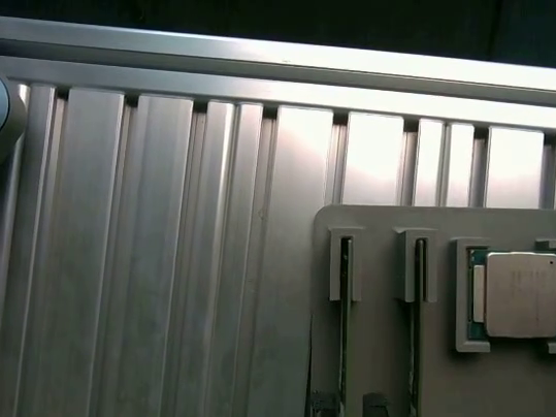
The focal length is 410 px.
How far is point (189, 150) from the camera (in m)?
0.23
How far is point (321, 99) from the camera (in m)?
0.23
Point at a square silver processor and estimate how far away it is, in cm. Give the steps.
Pixel: (523, 286)
Edges: (522, 253), (522, 338)
Size in pixels = 338 - 253 = 85 px
Actual size: about 4.3 cm
Distance from the camera = focal length * actual size / size in pixels = 410 * 4.3 / 85 = 20.7 cm
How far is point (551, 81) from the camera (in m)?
0.23
